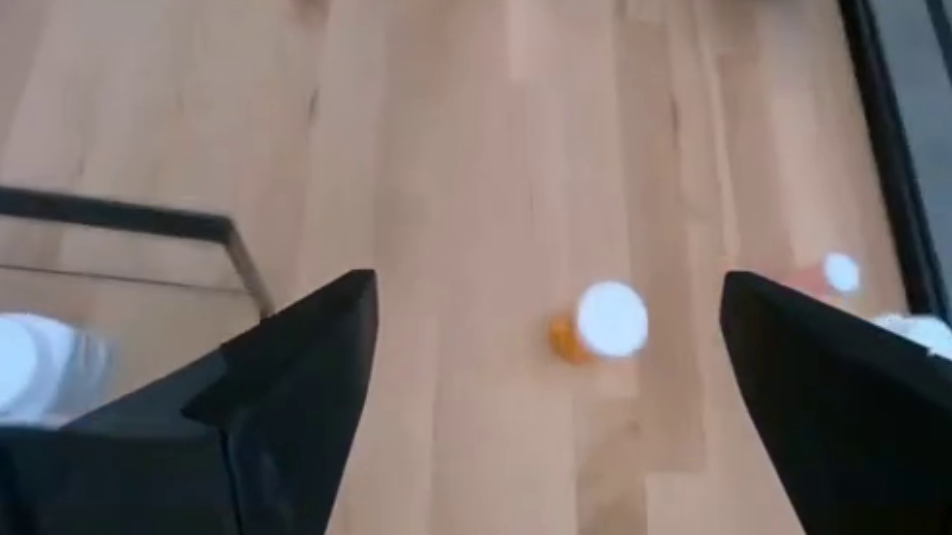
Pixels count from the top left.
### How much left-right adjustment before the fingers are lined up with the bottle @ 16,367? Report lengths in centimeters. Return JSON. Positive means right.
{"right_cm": -19.8}

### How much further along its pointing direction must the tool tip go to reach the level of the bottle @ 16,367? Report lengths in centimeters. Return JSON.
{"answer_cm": 11.1}

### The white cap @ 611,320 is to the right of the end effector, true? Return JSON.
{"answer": true}

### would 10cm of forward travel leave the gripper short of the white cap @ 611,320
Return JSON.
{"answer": true}

